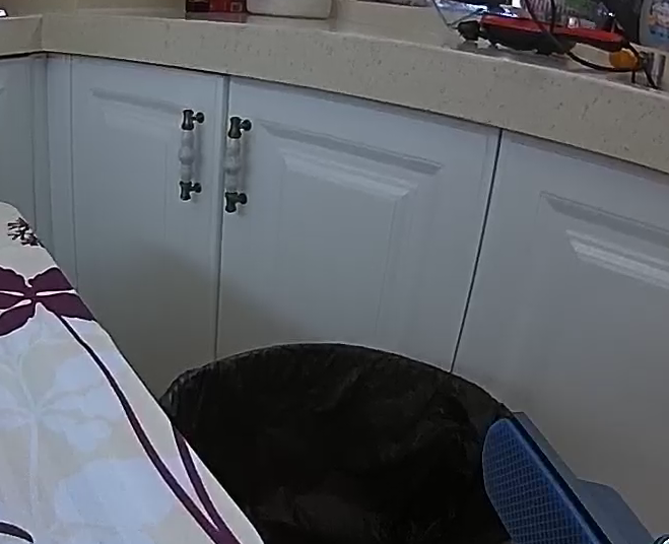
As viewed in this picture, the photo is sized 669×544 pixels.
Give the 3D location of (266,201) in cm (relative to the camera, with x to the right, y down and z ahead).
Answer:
(-8.2, -8.5, 75.2)

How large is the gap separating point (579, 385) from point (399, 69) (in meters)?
0.357

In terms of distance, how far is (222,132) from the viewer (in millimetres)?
753

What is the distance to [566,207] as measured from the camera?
55.6 centimetres

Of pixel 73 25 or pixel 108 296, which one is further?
pixel 108 296

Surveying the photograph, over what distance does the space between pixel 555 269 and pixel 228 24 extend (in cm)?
44.2

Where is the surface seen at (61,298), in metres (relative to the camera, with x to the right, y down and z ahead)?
(-0.190, 0.020, 0.409)

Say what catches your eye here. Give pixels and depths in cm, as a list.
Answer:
- black-lined trash bin (223, 392): 48.6 cm

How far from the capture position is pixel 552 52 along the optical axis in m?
0.812

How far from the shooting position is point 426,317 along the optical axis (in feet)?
2.222

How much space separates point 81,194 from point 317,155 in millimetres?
472

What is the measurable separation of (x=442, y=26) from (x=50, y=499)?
1051mm

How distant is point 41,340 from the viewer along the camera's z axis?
1.181 ft

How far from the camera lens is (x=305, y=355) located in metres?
0.531

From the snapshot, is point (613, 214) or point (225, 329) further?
point (225, 329)

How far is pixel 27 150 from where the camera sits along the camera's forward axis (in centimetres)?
94.2

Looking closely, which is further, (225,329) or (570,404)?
(225,329)

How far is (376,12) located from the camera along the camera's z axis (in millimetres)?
1152
